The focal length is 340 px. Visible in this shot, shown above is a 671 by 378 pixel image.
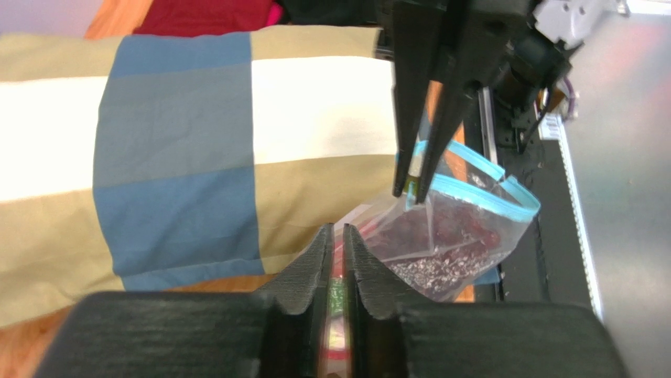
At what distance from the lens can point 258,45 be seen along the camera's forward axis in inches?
16.85

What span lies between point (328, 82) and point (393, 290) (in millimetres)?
360

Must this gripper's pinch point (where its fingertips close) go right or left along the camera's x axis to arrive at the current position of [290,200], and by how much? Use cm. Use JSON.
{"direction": "left", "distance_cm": 5.4}

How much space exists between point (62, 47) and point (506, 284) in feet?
2.124

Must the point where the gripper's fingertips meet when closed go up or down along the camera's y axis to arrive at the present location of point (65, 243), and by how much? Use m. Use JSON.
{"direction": "down", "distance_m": 0.035}

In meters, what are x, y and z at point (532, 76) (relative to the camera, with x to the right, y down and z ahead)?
(0.278, -0.167, 0.488)

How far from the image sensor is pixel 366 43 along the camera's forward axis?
0.457m

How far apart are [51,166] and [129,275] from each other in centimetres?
14.0

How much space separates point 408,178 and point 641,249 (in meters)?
0.485

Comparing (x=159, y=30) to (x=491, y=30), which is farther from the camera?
(x=159, y=30)

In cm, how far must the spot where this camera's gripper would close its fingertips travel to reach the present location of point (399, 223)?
9.3

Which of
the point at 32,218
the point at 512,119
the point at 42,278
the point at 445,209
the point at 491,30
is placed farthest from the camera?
the point at 512,119

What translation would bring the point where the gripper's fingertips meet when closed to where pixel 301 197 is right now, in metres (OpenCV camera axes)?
(-0.043, -0.014, 0.231)

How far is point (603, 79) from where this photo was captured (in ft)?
2.013

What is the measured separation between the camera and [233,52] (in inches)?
16.48

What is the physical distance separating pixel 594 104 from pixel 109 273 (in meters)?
0.773

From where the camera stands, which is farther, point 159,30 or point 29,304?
point 159,30

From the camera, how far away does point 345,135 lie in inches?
15.19

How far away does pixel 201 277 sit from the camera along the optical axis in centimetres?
41.0

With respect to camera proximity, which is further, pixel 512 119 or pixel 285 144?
pixel 512 119

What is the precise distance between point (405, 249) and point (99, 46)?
449 millimetres

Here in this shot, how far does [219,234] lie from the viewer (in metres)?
0.375

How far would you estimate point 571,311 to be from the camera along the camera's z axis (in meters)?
0.033

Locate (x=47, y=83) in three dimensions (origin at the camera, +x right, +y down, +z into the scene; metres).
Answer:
(-0.329, -0.122, 0.378)

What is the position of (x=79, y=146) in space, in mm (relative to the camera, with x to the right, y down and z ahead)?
(-273, -48, 352)

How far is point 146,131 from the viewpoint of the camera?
14.13 inches

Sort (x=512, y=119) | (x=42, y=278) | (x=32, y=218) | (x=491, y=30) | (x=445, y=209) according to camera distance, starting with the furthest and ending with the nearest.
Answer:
(x=512, y=119), (x=42, y=278), (x=32, y=218), (x=445, y=209), (x=491, y=30)
